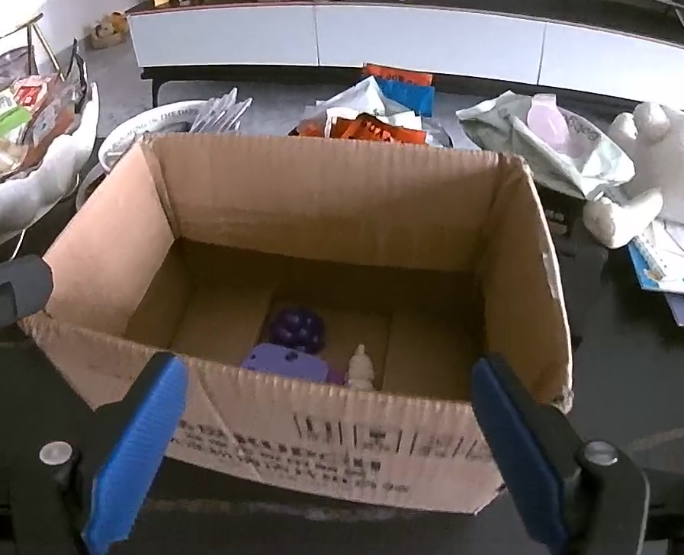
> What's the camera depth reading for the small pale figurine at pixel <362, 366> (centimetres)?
about 30.4 centimeters
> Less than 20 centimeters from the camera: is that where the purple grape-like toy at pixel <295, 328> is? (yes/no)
no
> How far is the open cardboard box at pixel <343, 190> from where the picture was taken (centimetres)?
about 25.9 centimeters
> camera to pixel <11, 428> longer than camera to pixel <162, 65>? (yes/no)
no
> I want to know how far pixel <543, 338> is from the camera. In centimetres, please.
about 17.7 centimeters
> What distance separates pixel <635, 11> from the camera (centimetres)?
about 111.6 centimeters
